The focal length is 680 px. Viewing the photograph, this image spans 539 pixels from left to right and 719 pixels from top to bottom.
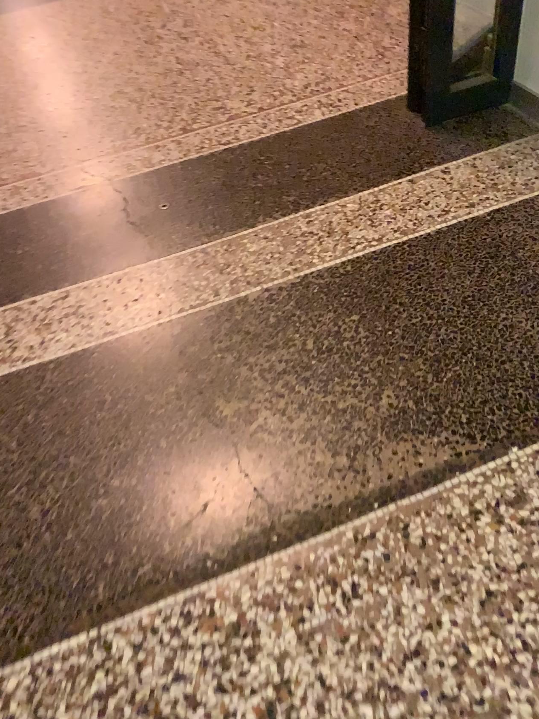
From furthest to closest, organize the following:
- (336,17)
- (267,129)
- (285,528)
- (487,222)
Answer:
(336,17), (267,129), (487,222), (285,528)

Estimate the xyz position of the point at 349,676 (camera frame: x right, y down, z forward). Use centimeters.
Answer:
(13, 52, 111)

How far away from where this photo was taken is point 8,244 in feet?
7.07

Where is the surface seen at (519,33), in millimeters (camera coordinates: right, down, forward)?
(806, -1051, 2181)

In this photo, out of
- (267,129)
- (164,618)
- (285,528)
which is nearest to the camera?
(164,618)

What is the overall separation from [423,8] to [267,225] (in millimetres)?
836

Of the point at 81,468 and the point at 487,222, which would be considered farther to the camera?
the point at 487,222

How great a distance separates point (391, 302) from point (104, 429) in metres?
0.78

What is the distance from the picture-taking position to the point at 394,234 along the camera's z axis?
1.94 meters

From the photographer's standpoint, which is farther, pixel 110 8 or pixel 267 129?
pixel 110 8

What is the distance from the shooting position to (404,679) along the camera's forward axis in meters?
1.10

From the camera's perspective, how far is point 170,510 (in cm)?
137

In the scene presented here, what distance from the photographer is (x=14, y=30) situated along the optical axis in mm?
3684

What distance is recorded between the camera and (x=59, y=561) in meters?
1.32

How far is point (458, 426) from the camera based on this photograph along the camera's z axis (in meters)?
1.42

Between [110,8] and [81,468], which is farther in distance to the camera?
[110,8]

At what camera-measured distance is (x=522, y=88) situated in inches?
89.2

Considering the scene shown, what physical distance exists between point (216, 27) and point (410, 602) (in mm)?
3008

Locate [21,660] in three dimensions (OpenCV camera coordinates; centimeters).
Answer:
(-43, 52, 119)

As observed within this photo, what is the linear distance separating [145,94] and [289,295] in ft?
5.04

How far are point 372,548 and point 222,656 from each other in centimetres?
33

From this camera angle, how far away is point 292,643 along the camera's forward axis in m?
1.16

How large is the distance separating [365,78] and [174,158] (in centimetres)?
89
